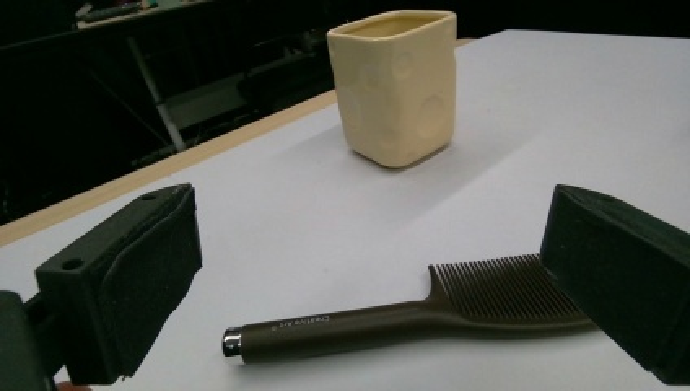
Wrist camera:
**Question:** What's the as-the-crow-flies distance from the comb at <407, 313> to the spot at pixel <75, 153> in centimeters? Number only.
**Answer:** 174.3

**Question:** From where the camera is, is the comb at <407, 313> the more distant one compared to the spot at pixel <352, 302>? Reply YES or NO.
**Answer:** NO

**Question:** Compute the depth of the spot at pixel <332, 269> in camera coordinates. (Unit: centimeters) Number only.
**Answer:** 22.4

